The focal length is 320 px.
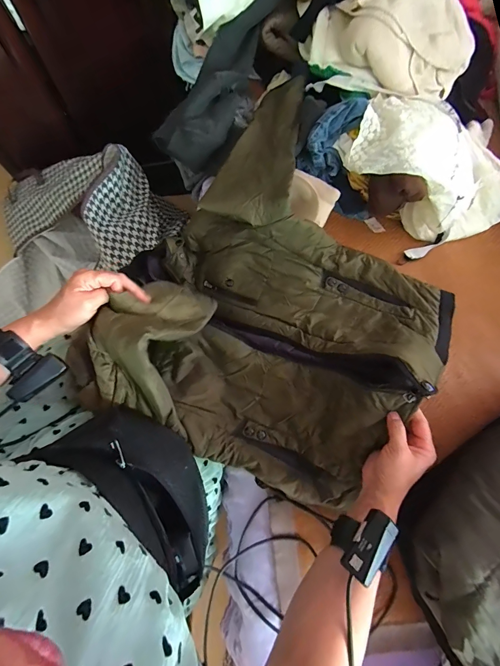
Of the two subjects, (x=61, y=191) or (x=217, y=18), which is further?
(x=61, y=191)

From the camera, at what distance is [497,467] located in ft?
1.302

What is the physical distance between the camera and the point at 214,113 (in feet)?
2.167

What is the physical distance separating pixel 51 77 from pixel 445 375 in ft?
4.644

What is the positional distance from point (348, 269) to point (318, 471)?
361mm

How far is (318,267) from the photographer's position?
2.011ft

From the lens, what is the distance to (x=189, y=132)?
2.156 ft

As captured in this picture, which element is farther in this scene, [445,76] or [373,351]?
[445,76]

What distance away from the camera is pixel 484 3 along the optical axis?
0.847 m

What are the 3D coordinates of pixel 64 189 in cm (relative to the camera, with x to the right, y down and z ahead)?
(-55.0, -42.6, 93.0)

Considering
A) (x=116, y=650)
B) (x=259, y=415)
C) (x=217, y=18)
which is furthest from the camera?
(x=217, y=18)

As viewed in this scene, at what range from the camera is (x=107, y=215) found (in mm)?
823

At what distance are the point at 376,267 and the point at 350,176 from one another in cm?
20.1

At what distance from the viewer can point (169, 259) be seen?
66.9 centimetres

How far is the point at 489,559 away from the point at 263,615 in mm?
332

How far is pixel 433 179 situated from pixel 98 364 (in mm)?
634

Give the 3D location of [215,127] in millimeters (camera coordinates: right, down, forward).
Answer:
(-73, -441, 661)

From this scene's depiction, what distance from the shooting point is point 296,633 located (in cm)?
35.6

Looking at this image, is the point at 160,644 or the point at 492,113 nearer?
the point at 160,644

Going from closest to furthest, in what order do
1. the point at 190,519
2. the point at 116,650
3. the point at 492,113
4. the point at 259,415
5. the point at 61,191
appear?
the point at 116,650, the point at 190,519, the point at 259,415, the point at 492,113, the point at 61,191

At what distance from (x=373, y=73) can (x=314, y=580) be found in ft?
2.801

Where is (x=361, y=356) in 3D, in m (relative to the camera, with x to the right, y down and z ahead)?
(0.175, 0.036, 0.501)

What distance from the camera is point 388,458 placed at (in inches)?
16.55
